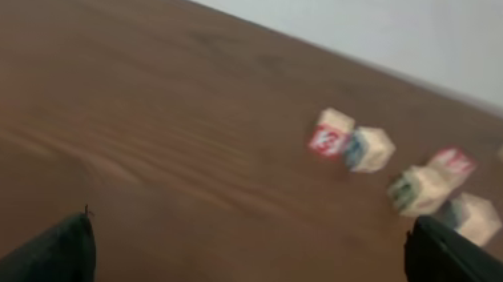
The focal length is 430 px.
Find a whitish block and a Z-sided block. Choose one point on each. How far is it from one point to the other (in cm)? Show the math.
Whitish block: at (369, 152), depth ≈ 39.9 cm
Z-sided block: at (335, 124), depth ≈ 41.0 cm
Gap across the image ≈ 3.8 cm
Depth gap = 41.0 − 39.9 = 1.1 cm
Distance = √(gap across the image² + depth gap²) = √(3.8² + 1.1²) = 4.0 cm
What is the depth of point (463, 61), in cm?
61.6
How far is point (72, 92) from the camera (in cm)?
36.7
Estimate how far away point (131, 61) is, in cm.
43.2
